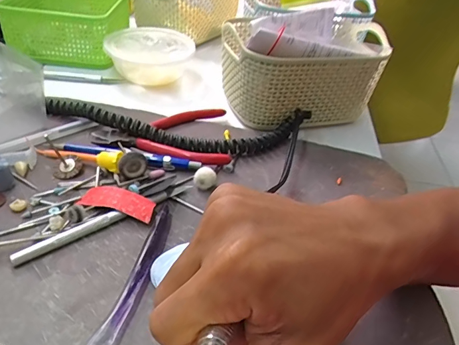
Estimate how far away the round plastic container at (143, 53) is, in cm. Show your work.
Opposite edges: (103, 49), (195, 49)
Actual size ≈ 11.3 cm
Size in pixels = 195 − 103 = 92 px
Focal length ≈ 410 px
Depth = focal length × actual size ÷ size in pixels = 410 × 11.3 ÷ 92 = 50.4 cm
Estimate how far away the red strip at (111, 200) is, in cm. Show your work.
Opposite edges: (85, 192), (153, 212)
Actual size ≈ 5.3 cm
Size in pixels = √((153 − 85)² + (212 − 192)²) = 71 px
Depth = focal length × actual size ÷ size in pixels = 410 × 5.3 ÷ 71 = 30.6 cm
